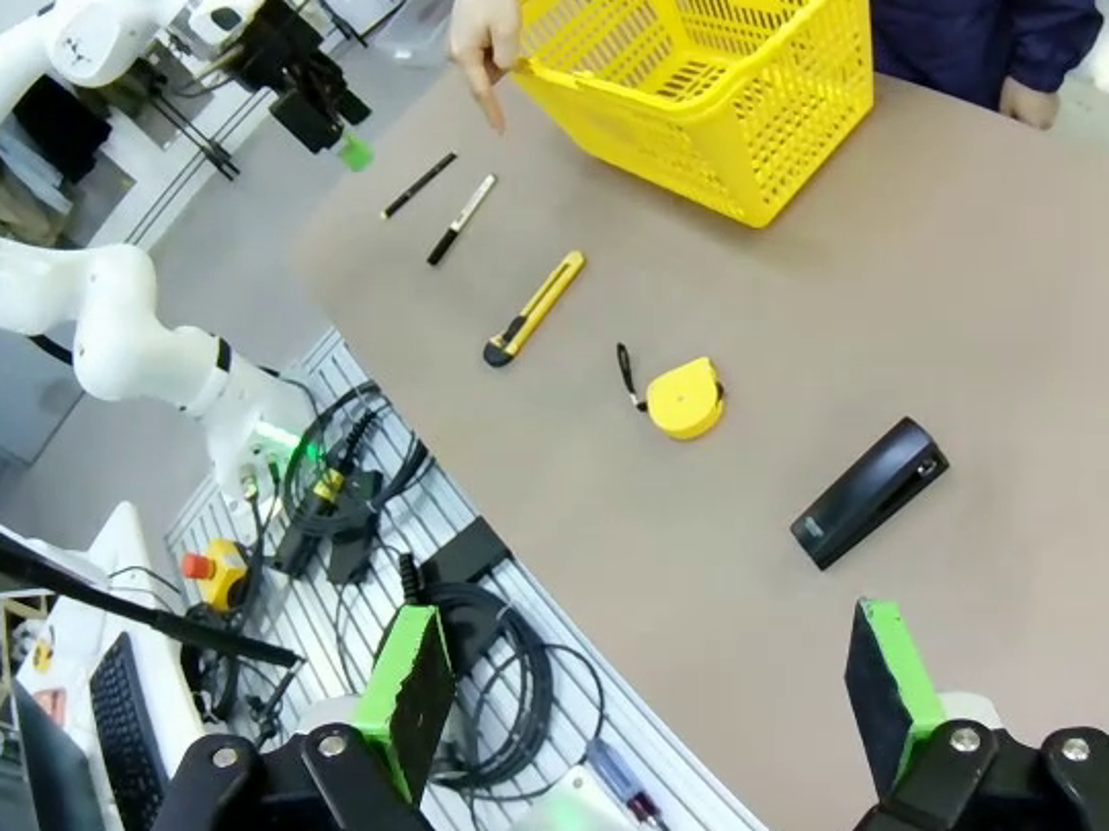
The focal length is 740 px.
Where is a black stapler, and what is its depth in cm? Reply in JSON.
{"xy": [905, 460], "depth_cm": 46.4}
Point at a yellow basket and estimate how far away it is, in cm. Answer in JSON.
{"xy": [700, 46], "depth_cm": 82.4}
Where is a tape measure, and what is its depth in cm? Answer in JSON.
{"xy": [685, 399], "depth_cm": 59.1}
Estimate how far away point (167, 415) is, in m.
2.761
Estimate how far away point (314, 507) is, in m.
0.924
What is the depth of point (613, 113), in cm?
62.4
